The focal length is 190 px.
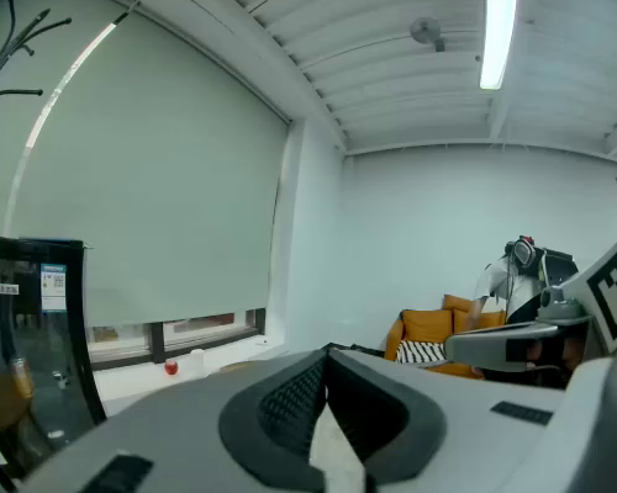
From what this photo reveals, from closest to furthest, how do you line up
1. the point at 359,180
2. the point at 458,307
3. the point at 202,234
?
the point at 202,234 → the point at 458,307 → the point at 359,180

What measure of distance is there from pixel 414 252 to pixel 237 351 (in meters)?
2.029

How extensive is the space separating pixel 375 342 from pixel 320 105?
2802 mm

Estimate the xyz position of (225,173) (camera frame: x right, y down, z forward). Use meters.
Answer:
(-0.598, -0.528, 1.259)

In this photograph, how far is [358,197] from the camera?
94.03 inches

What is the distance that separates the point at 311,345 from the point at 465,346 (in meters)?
1.976

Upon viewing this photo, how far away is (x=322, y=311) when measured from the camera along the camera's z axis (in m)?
2.030

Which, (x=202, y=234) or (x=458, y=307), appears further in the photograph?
(x=458, y=307)

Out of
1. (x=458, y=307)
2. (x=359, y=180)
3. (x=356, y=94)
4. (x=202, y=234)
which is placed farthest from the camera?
(x=359, y=180)

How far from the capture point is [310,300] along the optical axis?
5.968 ft

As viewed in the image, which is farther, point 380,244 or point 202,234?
point 380,244

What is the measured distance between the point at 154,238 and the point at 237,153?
0.851 meters

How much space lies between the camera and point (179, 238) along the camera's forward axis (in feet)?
3.299

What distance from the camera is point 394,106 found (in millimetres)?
1717

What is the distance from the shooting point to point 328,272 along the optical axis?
7.065ft

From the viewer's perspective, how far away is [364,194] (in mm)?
2352

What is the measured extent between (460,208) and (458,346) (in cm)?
234.0

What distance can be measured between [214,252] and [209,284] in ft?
0.708

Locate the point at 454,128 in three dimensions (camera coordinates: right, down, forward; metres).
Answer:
(1.762, -1.512, 1.716)

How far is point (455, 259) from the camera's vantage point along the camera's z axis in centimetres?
170.8

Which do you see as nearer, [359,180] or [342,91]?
[342,91]

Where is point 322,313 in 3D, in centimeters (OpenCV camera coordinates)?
(15.5, 76.6, 203.0)

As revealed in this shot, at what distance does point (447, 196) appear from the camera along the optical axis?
1.835 m
